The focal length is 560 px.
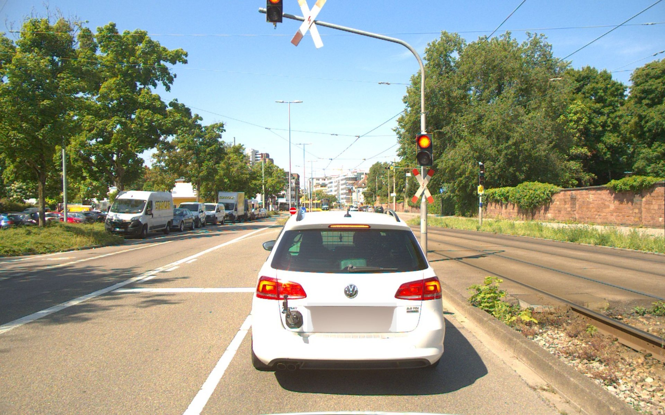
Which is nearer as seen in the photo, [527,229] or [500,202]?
[527,229]

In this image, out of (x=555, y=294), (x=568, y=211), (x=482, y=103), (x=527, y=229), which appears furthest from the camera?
(x=482, y=103)

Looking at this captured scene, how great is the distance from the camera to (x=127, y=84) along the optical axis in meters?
34.2

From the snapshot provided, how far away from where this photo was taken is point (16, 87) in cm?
2220

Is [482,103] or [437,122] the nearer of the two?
[482,103]

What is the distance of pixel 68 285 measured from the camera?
10.9 metres

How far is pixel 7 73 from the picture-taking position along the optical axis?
22.7m

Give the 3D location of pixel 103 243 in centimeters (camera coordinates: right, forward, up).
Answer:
(-1030, 2452, -164)

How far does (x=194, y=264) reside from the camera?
14860mm

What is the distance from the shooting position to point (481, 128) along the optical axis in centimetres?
5414

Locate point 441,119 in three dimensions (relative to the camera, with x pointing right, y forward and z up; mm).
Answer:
(10413, 56114, 8063)

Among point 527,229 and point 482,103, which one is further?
point 482,103

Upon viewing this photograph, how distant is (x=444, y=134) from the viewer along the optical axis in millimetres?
57794

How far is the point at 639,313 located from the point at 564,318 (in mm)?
1264

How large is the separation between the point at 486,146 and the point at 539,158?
5.23 m

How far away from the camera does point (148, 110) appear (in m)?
31.8

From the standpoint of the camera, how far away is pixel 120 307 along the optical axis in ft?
27.6

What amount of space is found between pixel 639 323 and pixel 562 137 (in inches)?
2133

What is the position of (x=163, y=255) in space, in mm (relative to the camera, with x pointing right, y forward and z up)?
(-5576, 17939, -1559)

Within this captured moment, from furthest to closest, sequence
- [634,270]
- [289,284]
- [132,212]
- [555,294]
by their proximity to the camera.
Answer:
1. [132,212]
2. [634,270]
3. [555,294]
4. [289,284]

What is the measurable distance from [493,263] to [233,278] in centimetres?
600

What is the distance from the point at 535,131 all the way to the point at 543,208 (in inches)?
598

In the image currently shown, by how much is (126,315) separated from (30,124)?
20.7 meters
